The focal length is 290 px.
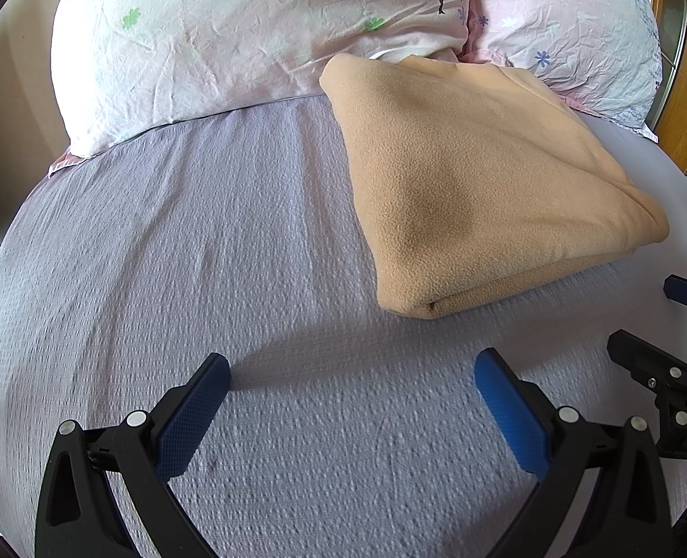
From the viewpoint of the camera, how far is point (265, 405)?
110 millimetres

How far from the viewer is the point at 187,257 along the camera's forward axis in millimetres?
154

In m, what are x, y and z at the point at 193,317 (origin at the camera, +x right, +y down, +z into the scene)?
(-0.075, 0.019, 0.132)

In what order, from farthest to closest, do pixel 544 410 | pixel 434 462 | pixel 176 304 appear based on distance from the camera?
pixel 176 304 > pixel 434 462 > pixel 544 410

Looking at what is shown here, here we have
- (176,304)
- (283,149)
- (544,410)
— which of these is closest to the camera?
(544,410)

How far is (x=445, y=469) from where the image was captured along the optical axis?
93 mm

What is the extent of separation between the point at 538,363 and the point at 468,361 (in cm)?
3.8

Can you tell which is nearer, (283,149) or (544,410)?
(544,410)

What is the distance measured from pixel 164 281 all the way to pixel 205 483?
109mm

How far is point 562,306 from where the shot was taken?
0.429 ft

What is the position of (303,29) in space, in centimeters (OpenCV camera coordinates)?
(-4.1, -24.5, 21.1)

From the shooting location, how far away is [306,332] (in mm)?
128

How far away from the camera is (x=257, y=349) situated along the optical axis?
0.124m

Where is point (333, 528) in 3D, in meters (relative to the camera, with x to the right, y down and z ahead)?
(-0.004, 0.093, 0.081)

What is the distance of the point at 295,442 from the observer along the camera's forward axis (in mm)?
102

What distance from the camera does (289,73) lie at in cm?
24.9

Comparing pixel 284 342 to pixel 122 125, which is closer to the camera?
pixel 284 342

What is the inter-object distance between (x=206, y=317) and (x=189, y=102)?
254 millimetres

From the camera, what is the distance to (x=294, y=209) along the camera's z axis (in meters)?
0.171

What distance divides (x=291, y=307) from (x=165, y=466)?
9.0 cm

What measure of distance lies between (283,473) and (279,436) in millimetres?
16

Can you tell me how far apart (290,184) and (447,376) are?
0.484ft

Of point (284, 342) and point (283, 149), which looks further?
point (283, 149)
